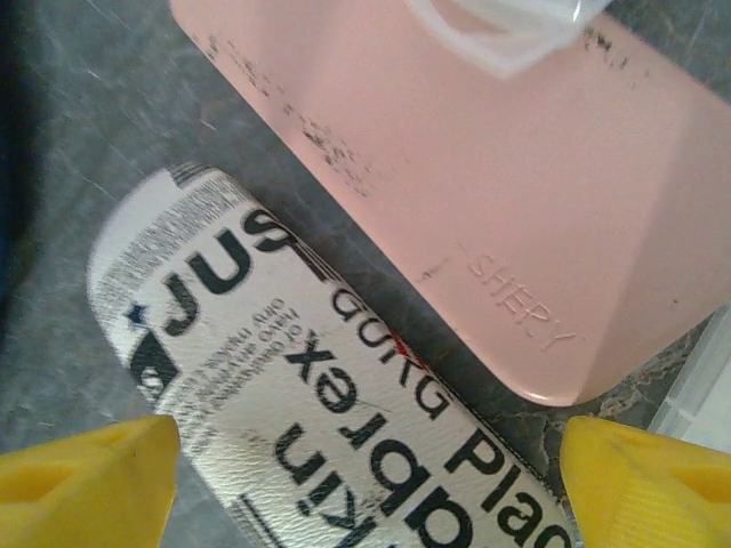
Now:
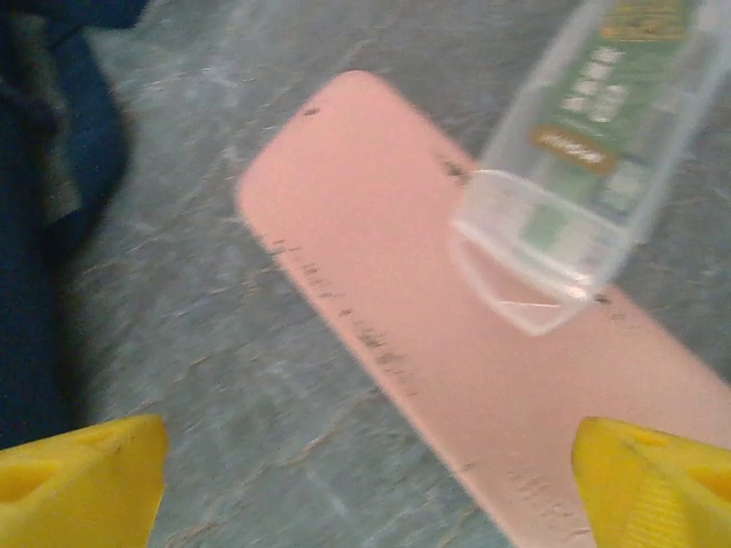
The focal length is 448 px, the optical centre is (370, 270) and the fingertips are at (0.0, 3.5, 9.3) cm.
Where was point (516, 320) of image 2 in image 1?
[483, 55]
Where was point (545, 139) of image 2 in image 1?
out of view
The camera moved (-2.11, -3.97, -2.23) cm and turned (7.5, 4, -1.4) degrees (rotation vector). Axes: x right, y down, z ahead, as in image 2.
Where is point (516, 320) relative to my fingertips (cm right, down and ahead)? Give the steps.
In image 1: (483, 55)
Lens distortion: small
With the camera's turn undone = (483, 55) rotated by (-7.5, -4, 1.4) degrees = (450, 128)
Parallax in y = 128 − 320 = -192 px
Pixels from centre = 128 − 270 = -142 px
Depth = (focal length × move down − pixels from centre × move ahead) / parallax = (448 × (-3.97) − (-142) × (-2.23)) / (-192) = (-1778.56 − 316.66) / (-192) = -2095.22 / (-192) = 10.9 cm
Right of the camera = (x − centre x) × depth / focal length = (516 − 370) × 10.9 / 448 = 3.6 cm
Down from the camera = (y − centre y) × depth / focal length = (320 − 270) × 10.9 / 448 = 1.2 cm
Offset = (right, down, depth) − fingertips = (3.6, 1.2, 10.9) − (0.0, 3.5, 9.3) = (3.6, -2.3, 1.6) cm
Between the fingers? no
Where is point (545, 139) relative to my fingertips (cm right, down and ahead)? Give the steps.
In image 1: out of view, so can't triangulate
Estimated depth ≈ 11.8 cm
Right of the camera = (x − centre x) × depth / focal length = (545 − 370) × 11.8 / 448 = 4.6 cm
Down from the camera = (y − centre y) × depth / focal length = (139 − 270) × 11.8 / 448 = -3.5 cm
Offset = (right, down, depth) − fingertips = (4.6, -3.5, 11.8) − (0.0, 3.5, 9.3) = (4.6, -7.0, 2.5) cm
Between the fingers? no
